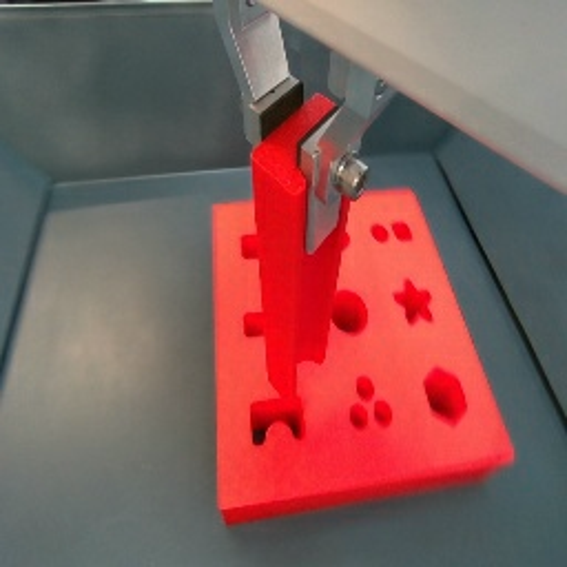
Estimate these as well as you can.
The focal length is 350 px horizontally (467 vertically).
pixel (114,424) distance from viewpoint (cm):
31.0
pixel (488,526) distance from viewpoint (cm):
28.7
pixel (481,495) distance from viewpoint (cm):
29.8
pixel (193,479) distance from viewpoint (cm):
29.3
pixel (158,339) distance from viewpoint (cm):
35.1
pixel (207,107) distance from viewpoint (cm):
42.9
